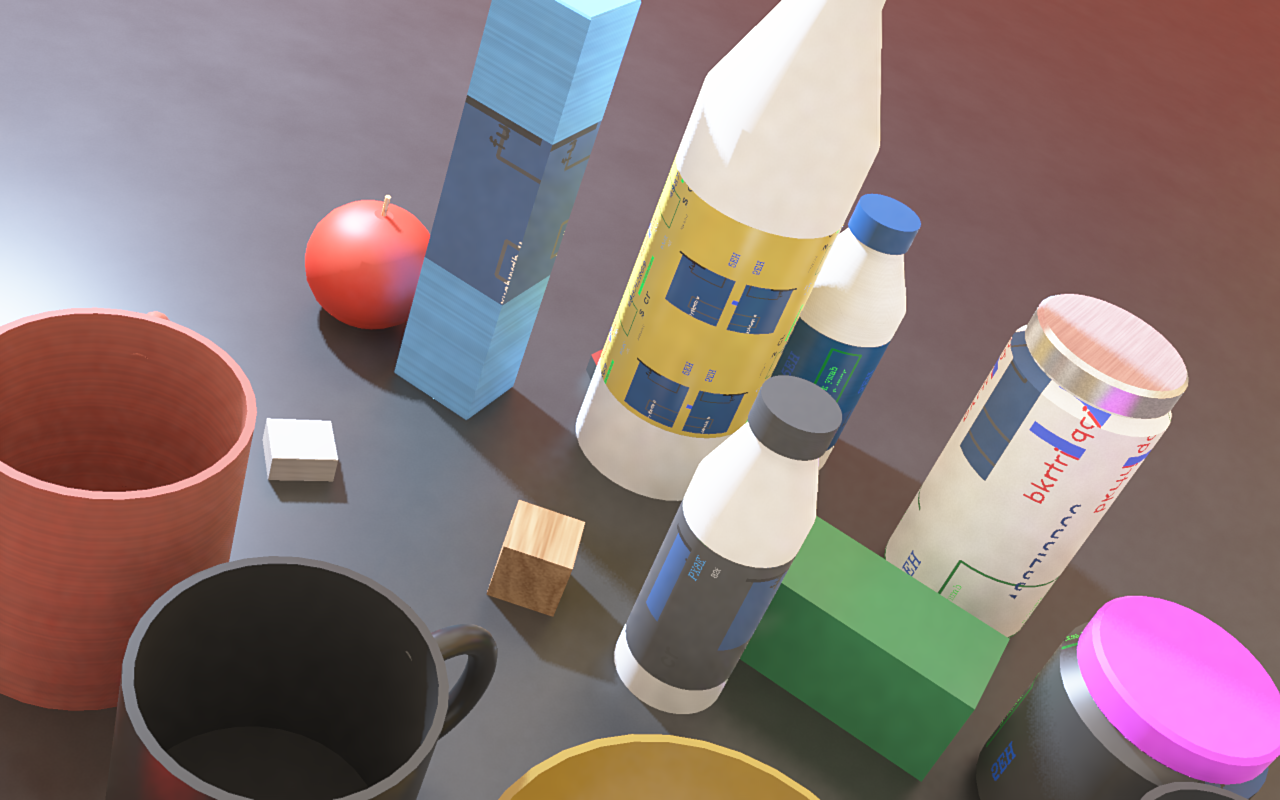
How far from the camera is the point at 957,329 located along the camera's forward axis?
2.759 ft

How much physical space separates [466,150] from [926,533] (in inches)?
10.32

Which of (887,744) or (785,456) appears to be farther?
(887,744)

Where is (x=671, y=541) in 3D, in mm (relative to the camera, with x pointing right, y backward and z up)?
(12, -499, -52)

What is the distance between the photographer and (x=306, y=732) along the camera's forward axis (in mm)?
464

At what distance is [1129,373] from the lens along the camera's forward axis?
0.534 m

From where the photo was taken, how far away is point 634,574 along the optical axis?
0.583 m

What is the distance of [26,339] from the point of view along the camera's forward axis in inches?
17.42

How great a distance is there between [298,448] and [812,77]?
0.841ft

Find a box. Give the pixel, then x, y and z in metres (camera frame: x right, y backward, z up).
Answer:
(510,192), at (-0.054, -0.558, 0.086)

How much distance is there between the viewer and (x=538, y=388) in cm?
66.2

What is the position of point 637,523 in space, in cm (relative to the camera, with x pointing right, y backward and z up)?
(-0.1, -60.9, -5.6)

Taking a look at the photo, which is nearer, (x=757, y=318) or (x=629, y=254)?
(x=757, y=318)

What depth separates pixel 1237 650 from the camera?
0.515m

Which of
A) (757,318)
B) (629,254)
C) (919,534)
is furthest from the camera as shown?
(629,254)

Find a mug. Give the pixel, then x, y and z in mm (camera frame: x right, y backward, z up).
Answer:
(287,688), at (-118, -451, -97)

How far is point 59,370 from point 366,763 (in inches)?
6.71

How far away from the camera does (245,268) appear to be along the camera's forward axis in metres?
0.662

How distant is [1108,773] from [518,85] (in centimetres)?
34.1
